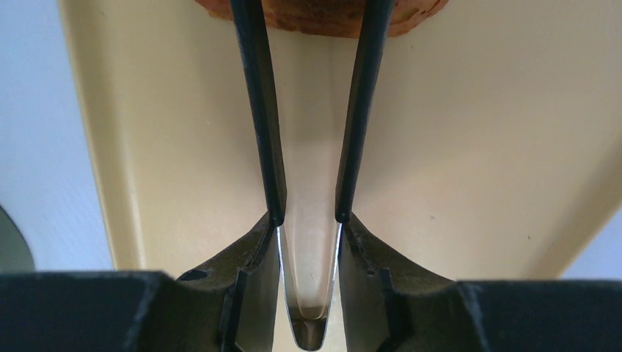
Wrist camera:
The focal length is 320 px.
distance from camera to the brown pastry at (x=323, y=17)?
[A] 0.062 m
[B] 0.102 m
B
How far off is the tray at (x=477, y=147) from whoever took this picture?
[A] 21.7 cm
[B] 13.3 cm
B
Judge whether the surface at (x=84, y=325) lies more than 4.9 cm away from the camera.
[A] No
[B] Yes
A
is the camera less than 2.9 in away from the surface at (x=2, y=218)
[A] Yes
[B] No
B
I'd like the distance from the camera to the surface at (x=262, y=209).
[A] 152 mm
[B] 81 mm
A
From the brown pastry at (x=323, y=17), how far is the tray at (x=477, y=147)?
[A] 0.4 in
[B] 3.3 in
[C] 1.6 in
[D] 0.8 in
B
